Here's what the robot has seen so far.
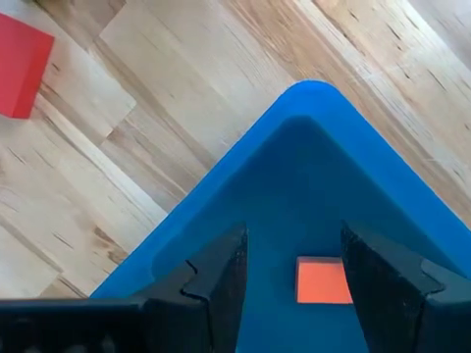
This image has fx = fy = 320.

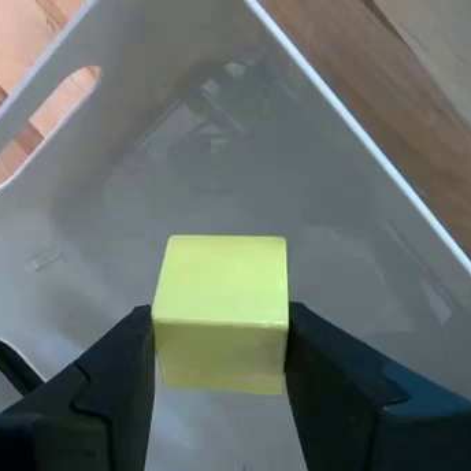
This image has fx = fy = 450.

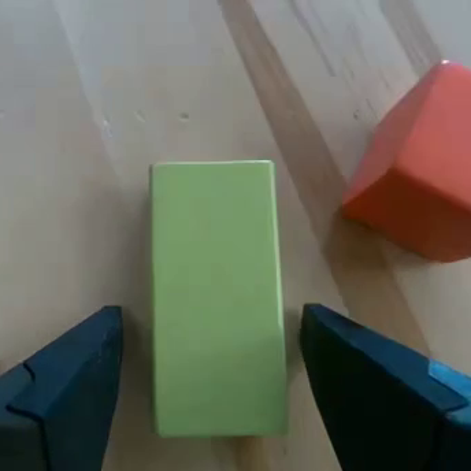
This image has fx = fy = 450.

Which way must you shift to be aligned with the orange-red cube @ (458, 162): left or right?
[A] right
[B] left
A

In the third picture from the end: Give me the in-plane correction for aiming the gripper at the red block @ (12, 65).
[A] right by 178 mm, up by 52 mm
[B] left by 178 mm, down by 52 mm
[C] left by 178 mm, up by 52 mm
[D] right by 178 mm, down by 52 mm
C

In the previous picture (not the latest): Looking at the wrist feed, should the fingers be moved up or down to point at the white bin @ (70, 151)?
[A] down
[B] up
B

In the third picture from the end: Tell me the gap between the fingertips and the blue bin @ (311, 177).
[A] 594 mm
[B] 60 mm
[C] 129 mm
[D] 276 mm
C

